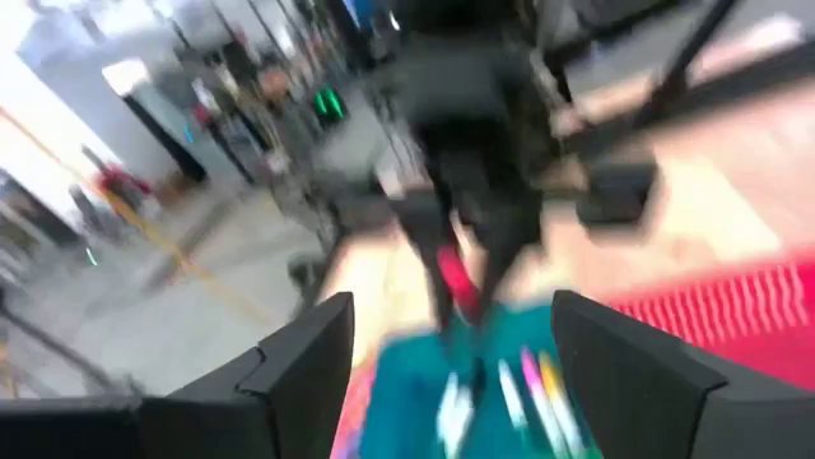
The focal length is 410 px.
Should you shift left or right to be lined up with the teal bin @ (511,395)?
=> Right
Which direction along the image's vertical axis must the gripper shift to point at the teal bin @ (511,395)?
=> Down
Tell me whether the jaws would still fall short of the teal bin @ (511,395) once pushed 16 inches along their axis.
=> No
